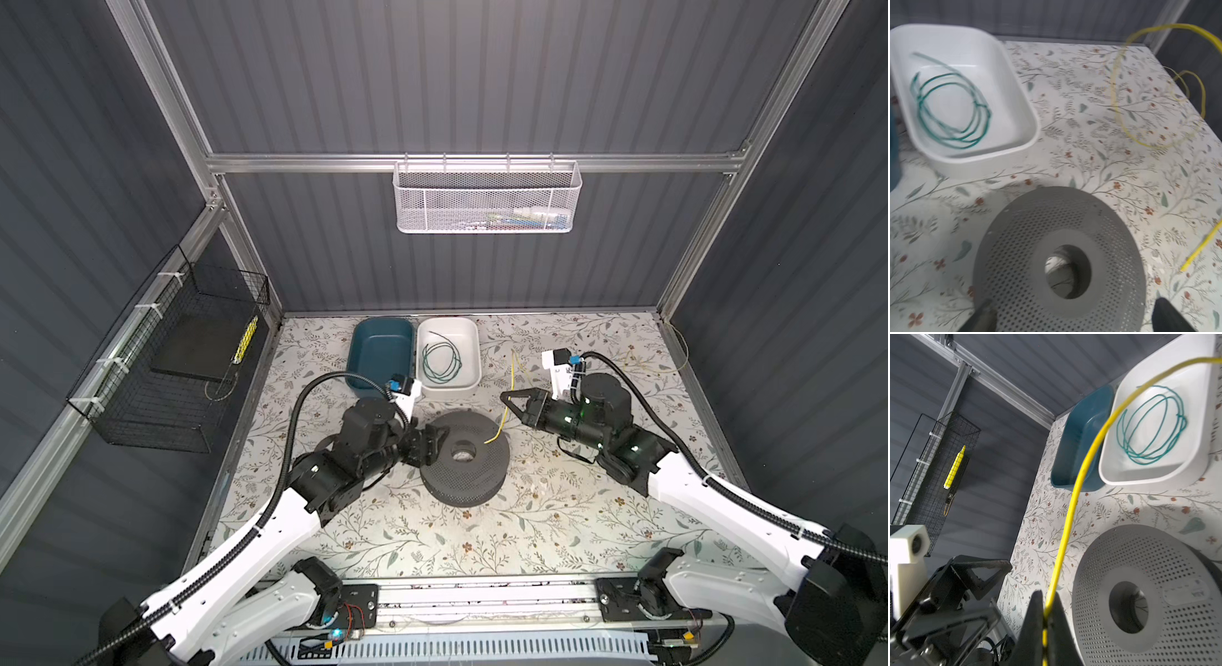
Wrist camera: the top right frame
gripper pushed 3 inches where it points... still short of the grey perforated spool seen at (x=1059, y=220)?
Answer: Yep.
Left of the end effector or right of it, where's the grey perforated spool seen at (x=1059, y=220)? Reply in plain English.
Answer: Relative to my fingers, the grey perforated spool seen at (x=1059, y=220) is on my left.
